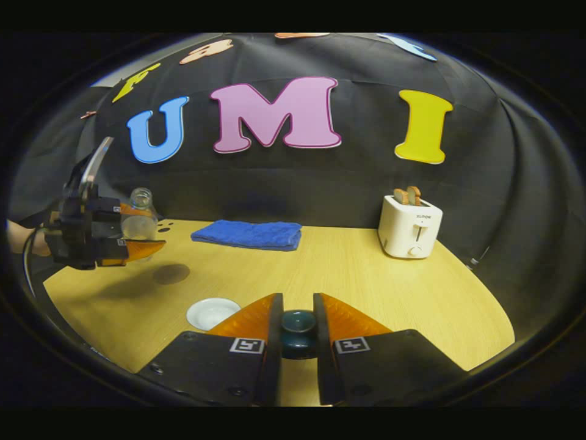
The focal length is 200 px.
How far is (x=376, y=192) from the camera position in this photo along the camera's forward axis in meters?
0.565

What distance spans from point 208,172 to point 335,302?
0.629 meters

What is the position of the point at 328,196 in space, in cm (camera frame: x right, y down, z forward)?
(11.0, -8.4, 60.1)

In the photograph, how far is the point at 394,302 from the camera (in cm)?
29.4

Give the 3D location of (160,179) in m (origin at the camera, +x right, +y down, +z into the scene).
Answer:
(-0.533, -0.186, 0.640)

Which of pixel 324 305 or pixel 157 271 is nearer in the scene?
pixel 324 305

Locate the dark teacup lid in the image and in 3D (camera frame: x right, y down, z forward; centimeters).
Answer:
[297,324], at (0.2, 7.1, 10.2)

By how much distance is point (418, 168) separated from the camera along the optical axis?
488 millimetres

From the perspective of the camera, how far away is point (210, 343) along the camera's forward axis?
2.46 inches

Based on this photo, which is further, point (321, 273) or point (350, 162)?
point (350, 162)

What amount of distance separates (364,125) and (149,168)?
801mm

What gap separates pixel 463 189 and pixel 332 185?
1.542 feet

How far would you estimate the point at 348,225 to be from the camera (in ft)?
2.127

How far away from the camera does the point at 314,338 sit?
9.4 centimetres

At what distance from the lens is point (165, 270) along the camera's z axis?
0.395 meters

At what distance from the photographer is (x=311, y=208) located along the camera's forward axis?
2.069 ft

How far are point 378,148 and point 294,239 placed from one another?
38.7 cm

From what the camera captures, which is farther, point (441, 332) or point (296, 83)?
point (296, 83)
